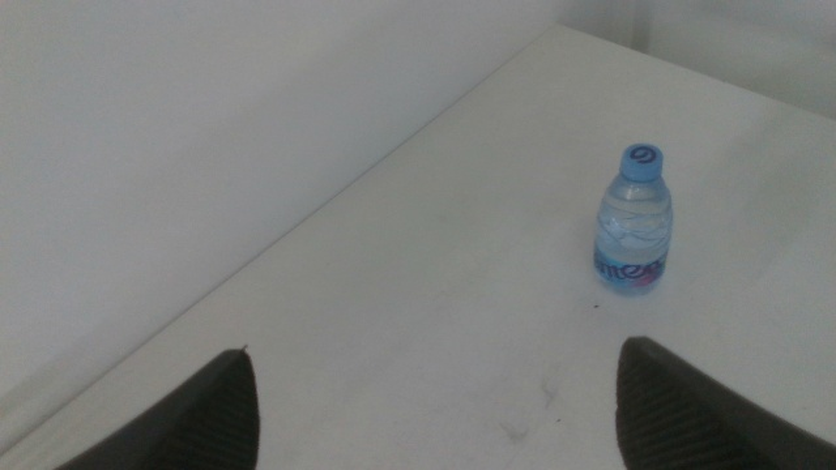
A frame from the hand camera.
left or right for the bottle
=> right
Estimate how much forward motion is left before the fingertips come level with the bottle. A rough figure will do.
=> 0.36 m
